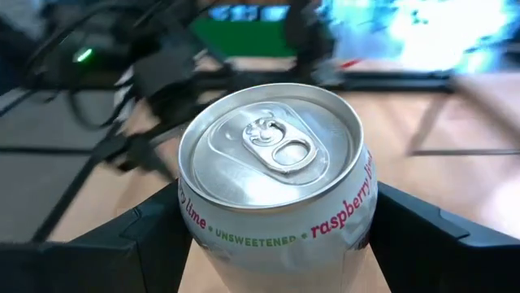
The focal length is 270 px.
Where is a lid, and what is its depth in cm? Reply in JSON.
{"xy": [275, 149], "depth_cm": 7.9}
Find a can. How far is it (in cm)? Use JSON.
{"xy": [279, 181], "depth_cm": 7.3}
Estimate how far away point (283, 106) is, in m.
0.093
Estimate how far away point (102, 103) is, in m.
0.518
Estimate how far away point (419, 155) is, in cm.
41.7
